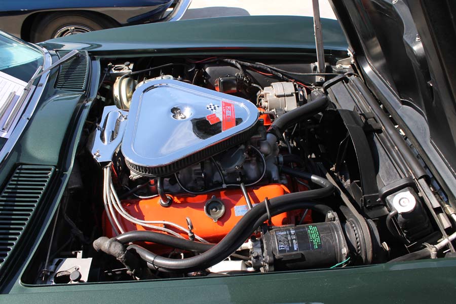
[request] Can you tell how far the chrome air filter housing at pixel <182, 126> is from the camera?
(1) 4.6 feet
(2) 10.1 feet
[reply] 1
